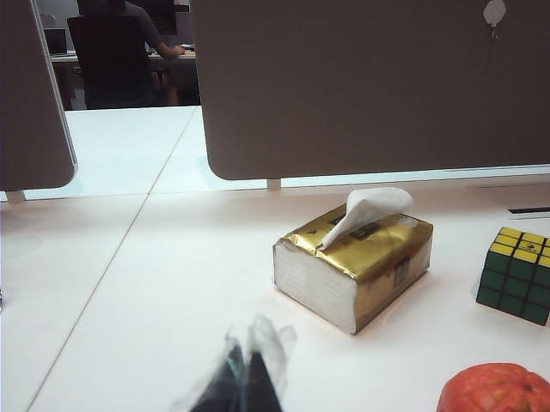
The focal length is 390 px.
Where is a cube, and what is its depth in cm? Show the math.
Position in the image: (517, 275)
Edge pixels: (510, 314), (530, 233)
Size in the image = √((530 − 510)² + (314 − 233)²) = 83 px
True size ≈ 7.8 cm
Depth = focal length × true size ÷ size in the image = 390 × 7.8 ÷ 83 = 36.7 cm
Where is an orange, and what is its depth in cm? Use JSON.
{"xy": [498, 389], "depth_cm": 20.3}
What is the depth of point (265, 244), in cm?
47.9
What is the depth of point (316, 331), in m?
0.341
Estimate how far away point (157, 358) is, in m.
0.319
